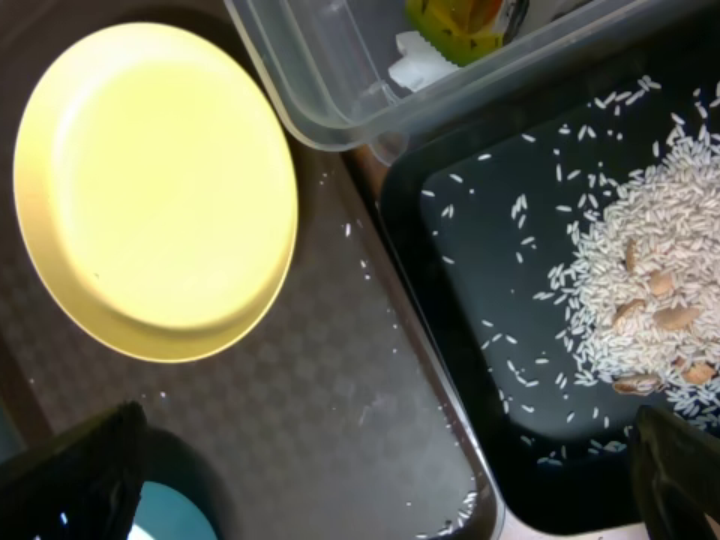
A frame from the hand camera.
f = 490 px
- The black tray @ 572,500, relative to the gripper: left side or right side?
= right
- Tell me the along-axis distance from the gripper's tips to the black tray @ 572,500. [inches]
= 4.1
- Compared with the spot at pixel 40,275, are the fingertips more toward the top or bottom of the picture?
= bottom
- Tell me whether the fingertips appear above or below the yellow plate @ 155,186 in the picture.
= below
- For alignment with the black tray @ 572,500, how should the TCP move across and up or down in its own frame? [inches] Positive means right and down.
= (3.8, 5.5)
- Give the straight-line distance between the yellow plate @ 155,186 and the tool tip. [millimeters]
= 247
